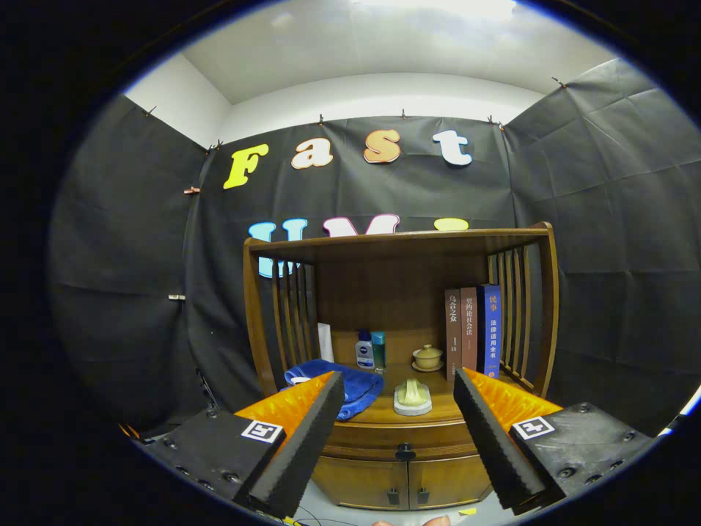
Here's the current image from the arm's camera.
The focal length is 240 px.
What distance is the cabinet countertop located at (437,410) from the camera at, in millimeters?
365
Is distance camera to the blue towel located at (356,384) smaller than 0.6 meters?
yes
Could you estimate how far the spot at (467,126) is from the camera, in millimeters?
1115
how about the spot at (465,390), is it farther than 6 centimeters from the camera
yes
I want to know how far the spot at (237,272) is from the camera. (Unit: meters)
1.125
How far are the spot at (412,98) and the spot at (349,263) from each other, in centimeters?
141.8
